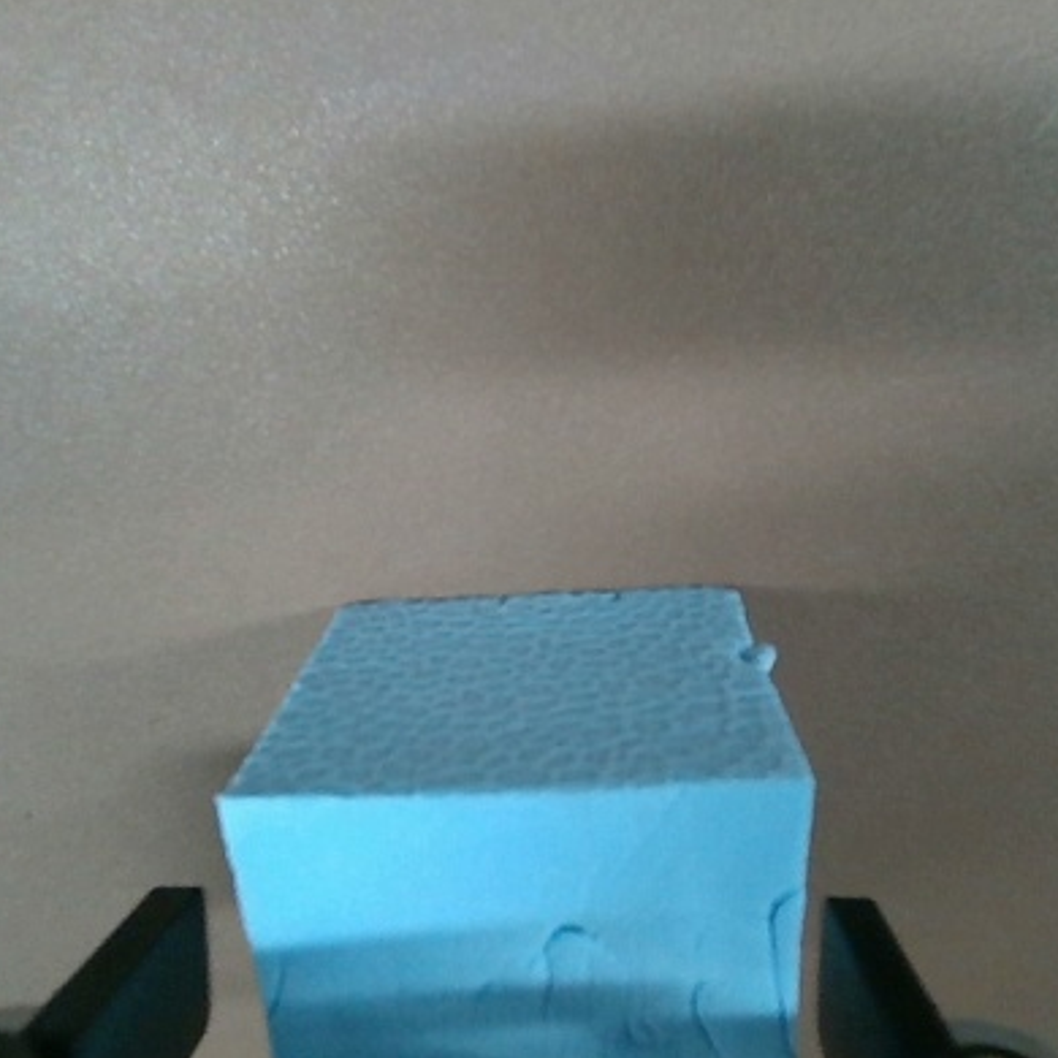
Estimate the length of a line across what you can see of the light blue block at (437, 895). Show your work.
Actual span ≈ 5.4 cm
Endpoints: (240, 895), (804, 895)
Span in the image = 804 - 240 = 564 px
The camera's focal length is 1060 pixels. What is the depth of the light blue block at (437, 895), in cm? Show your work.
Distance = focal length · actual span / span in the image = 1060 · 5.4 / 564 = 10.1 cm
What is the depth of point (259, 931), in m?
0.10
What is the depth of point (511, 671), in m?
0.13
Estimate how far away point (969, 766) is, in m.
0.16
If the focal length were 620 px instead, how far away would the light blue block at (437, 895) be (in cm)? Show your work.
Distance = focal length · actual span / span in the image = 620 · 5.4 / 564 = 5.9 cm
